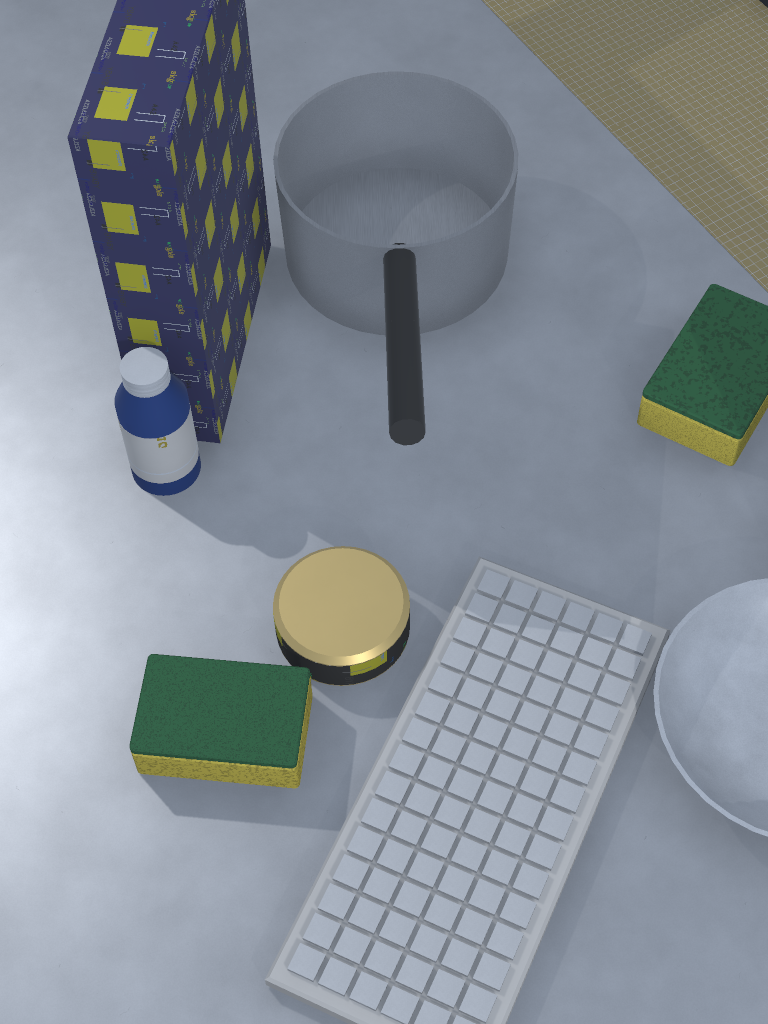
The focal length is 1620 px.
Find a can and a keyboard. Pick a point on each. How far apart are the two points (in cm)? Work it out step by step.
Can: at (342, 615), depth ≈ 99.1 cm
Keyboard: at (472, 809), depth ≈ 94.4 cm
Gap across the image ≈ 13.5 cm
Depth gap = 99.1 − 94.4 = 4.7 cm
Straight-line distance = √(gap across the image² + depth gap²) = √(13.5² + 4.7²) = 14.3 cm
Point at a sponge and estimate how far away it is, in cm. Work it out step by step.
Location: (222, 721)
Opposite edges: (136, 712), (307, 728)
Size in the image = √((307 − 136)² + (728 − 712)²) = 172 px
Real size ≈ 10.2 cm
Distance = focal length × real size / size in the image = 1620 × 10.2 / 172 = 96.1 cm
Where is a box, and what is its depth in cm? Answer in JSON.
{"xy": [177, 189], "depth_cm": 90.1}
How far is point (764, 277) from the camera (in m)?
2.085
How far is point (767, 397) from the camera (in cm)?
108.6
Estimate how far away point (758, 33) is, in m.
2.336
